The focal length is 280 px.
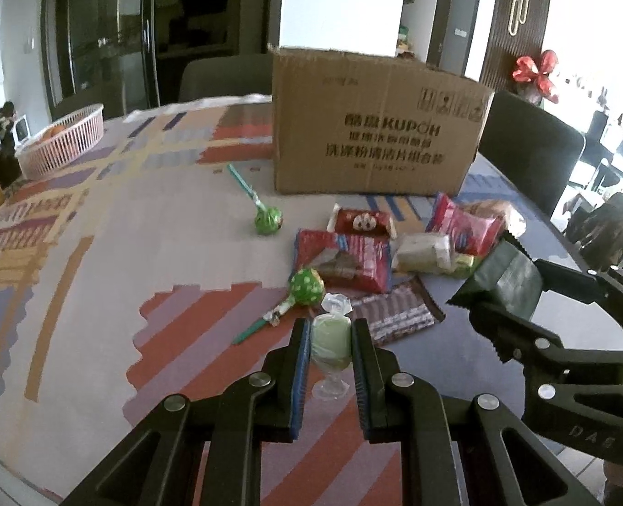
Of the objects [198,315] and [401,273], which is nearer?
[198,315]

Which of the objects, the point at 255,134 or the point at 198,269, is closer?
the point at 198,269

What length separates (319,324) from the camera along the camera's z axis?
0.117m

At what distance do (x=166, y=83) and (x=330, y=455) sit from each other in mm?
3621

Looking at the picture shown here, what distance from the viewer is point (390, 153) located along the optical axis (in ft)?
0.895

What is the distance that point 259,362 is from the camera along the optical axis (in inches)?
6.72

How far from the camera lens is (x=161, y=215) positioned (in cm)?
27.5

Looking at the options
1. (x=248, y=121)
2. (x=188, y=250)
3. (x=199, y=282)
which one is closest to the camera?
(x=199, y=282)

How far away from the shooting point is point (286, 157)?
26.8 centimetres

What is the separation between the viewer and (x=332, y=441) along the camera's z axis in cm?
13.5

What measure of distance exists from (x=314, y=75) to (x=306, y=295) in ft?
0.607

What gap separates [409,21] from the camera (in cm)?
275.1

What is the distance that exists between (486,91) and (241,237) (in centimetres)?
29.3

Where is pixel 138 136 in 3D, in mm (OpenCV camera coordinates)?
(-355, -235, 459)

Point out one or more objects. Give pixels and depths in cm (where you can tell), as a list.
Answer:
- cardboard box (375,127): 25.0 cm
- pink basket (66,138)
- pale green wrapped candy (330,341): 11.0 cm

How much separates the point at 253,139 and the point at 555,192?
735mm

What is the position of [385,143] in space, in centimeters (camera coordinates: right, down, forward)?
(7.4, -11.2, 26.4)

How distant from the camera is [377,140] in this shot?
0.855ft
